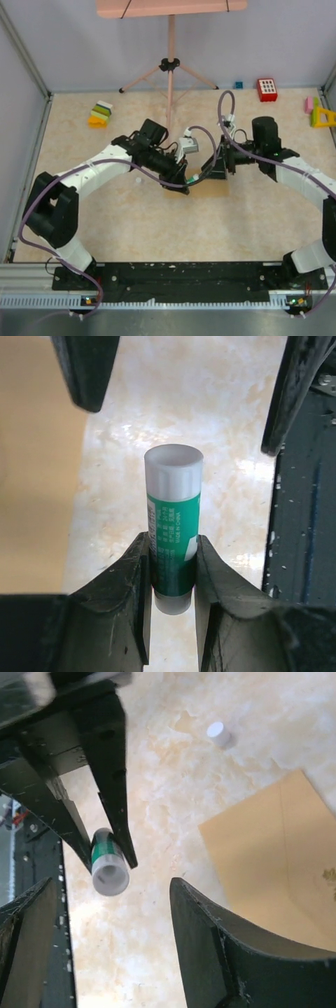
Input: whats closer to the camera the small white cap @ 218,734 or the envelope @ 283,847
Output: The closer one is the envelope.
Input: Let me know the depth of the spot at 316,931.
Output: I'd say 9.9 in.
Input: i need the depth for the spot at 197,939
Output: Estimated at 3.9 in.
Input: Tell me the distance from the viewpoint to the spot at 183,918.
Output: Roughly 4.7 in.
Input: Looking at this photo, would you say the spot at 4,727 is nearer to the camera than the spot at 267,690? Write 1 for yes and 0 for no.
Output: 1
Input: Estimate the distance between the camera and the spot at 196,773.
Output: I'd estimate 14.5 in.
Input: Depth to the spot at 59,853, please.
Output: Around 17.7 in.
